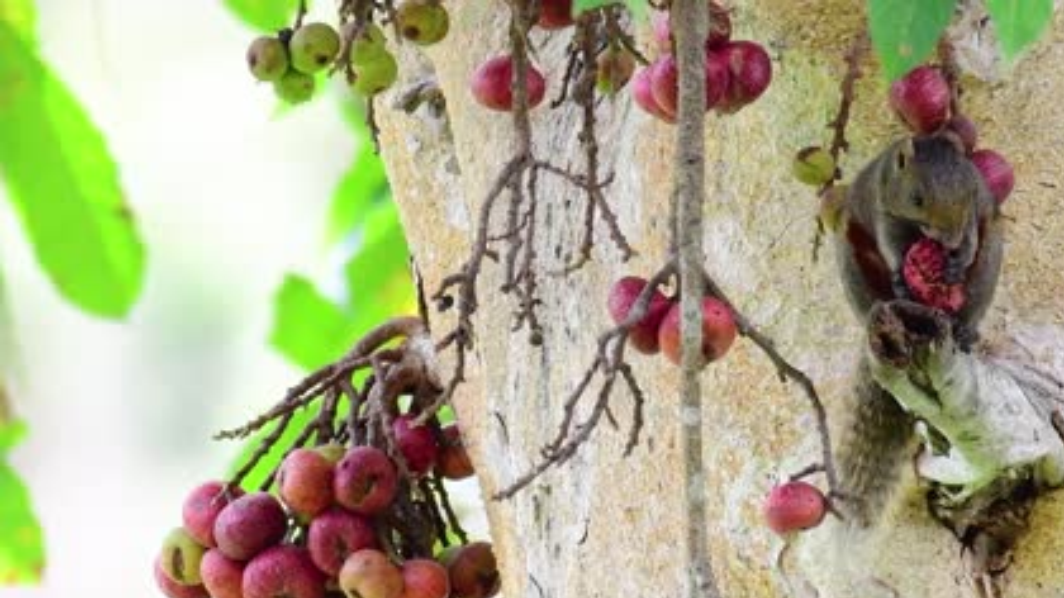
The squirrel located at x=872, y=274: less than 0.7 meters from camera? Answer: Nope.
From this vantage point, how far off is the mottled red fruit located at x=282, y=584 (metres)? Round it. Tell me briefly. Answer: The mottled red fruit located at x=282, y=584 lies at roughly 1.6 meters from the camera.
For this image, is pixel x=799, y=221 less than 2 meters away from the camera? Answer: Yep.
Camera-to-pixel x=776, y=272 range (metres)? Round it. Tell me briefly. Answer: Along the camera's viewing axis, pixel x=776, y=272 is 1.6 meters out.
How much distance separates the camera from pixel x=898, y=285 (metres)? Round it. Tell me briefly. Answer: Measured from the camera, pixel x=898, y=285 is 1.5 meters away.
